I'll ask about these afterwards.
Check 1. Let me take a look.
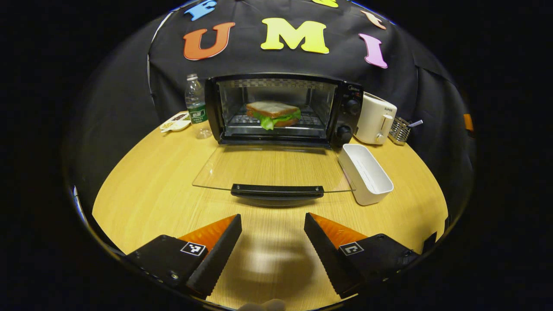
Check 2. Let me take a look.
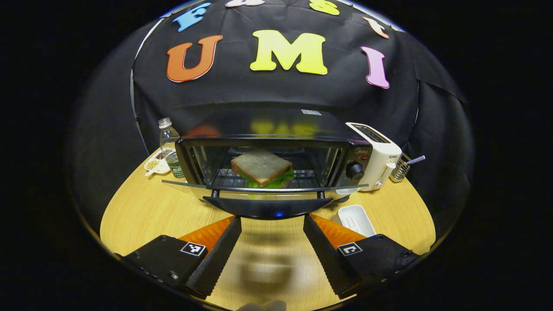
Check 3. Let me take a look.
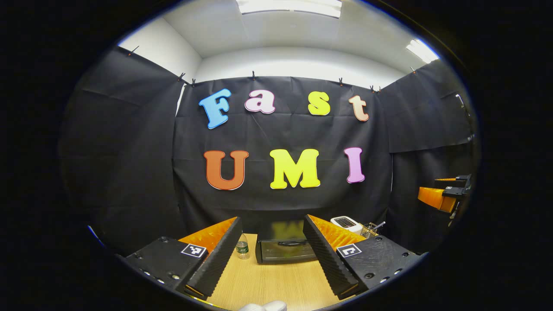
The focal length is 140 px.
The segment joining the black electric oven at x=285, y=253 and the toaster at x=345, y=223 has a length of 35.5 centimeters.
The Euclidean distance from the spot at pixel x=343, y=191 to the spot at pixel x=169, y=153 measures 123.8 centimeters.
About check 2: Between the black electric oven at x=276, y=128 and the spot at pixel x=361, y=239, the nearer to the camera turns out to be the spot at pixel x=361, y=239.
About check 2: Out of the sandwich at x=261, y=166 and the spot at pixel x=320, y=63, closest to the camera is the sandwich at x=261, y=166.
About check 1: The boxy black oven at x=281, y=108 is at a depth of 30.7 centimeters.
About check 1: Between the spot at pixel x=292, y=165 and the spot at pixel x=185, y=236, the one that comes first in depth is the spot at pixel x=185, y=236.
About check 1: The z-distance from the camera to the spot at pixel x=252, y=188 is 18.9 centimeters.
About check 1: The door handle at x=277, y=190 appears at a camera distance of 18.7 centimeters.
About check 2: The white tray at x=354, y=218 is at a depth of 23.6 centimeters.
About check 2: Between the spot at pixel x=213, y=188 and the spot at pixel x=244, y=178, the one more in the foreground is the spot at pixel x=213, y=188.
